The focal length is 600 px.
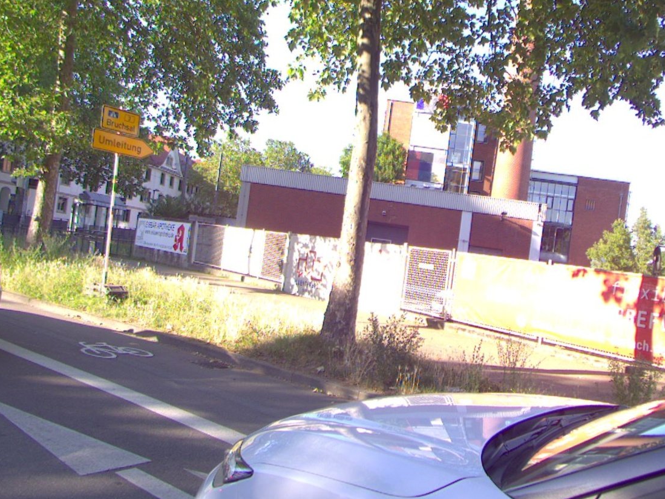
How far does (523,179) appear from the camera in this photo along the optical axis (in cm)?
5336

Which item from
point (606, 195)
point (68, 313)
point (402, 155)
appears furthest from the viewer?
point (606, 195)

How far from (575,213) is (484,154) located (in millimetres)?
11064

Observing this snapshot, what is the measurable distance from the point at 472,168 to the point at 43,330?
5756 centimetres

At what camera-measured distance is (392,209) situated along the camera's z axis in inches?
1159

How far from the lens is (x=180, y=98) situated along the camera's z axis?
21.2m

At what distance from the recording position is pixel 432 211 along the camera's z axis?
95.8ft

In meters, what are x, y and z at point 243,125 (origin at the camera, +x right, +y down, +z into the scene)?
(-2.65, -3.62, 18.63)

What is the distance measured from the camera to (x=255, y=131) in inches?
745

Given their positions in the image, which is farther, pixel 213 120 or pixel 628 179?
pixel 628 179

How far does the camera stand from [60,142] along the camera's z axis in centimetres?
1657

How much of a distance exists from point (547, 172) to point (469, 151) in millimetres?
12076

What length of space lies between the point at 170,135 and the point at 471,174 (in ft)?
152

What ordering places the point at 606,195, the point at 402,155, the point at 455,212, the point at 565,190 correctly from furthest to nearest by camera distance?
the point at 565,190 > the point at 606,195 > the point at 402,155 > the point at 455,212

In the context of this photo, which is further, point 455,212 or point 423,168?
point 423,168

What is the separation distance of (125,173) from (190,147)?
3838 cm

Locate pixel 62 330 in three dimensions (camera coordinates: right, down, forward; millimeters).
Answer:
(-3744, 1096, 8742)

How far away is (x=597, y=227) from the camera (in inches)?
2361

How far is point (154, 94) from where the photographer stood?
66.2 ft

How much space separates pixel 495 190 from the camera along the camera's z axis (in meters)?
54.1

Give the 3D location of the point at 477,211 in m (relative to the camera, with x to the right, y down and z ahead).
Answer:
(7.20, -1.82, 28.87)

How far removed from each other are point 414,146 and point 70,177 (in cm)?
3406

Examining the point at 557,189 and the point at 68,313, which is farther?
the point at 557,189
